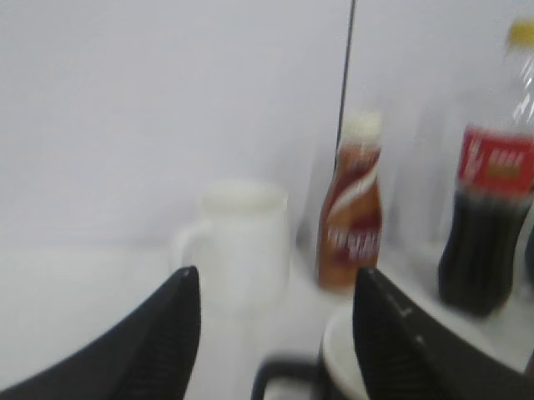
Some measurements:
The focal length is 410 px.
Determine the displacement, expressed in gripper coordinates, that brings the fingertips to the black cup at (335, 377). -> right: 2.6 cm, then down: 6.5 cm, then forward: 3.8 cm
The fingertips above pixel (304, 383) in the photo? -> yes
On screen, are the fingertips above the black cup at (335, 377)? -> yes
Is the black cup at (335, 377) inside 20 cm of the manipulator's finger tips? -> yes
